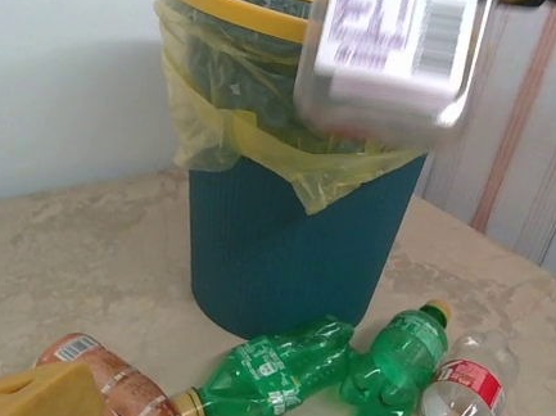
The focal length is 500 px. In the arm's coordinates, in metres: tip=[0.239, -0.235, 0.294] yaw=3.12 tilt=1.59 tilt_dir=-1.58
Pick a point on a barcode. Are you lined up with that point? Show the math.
Barcode: pixel (442, 22)
Spot straight below the gripper: below the picture
Gap right in the picture ≈ 0.023 m
Gap up in the picture ≈ 0.117 m
Picture right, in the arm's axes = (cos(yaw), sin(yaw)) = (cos(3.12), sin(3.12)) = (-1.000, 0.022)
Picture up, in the arm's axes = (-sin(yaw), cos(yaw)) = (-0.022, -1.000)
Move = gap right × picture right + gap up × picture up = 0.023 × (-1.000, 0.022) + 0.117 × (-0.022, -1.000) = (-0.026, -0.116) m
Goal = tip + move = (0.239, -0.235) + (-0.026, -0.116) = (0.213, -0.351) m
Distance to move = √((-0.026)² + (-0.116)²) = 0.119 m
Lined up (within 0.02 m)? 0.119 ≥ 0.02, so no
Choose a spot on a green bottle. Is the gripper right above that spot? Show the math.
Green bottle: pixel (269, 375)
Spot straight below the gripper: below the picture
Gap right in the picture ≈ -0.013 m
Gap up in the picture ≈ 0.231 m
Picture right, in the arm's axes = (cos(yaw), sin(yaw)) = (cos(3.12), sin(3.12)) = (-1.000, 0.022)
Picture up, in the arm's axes = (-sin(yaw), cos(yaw)) = (-0.022, -1.000)
Move = gap right × picture right + gap up × picture up = -0.013 × (-1.000, 0.022) + 0.231 × (-0.022, -1.000) = (0.008, -0.231) m
Goal = tip + move = (0.239, -0.235) + (0.008, -0.231) = (0.247, -0.466) m
Distance to move = √(0.008² + (-0.231)²) = 0.231 m
Lined up (within 0.02 m)? 0.231 ≥ 0.02, so no
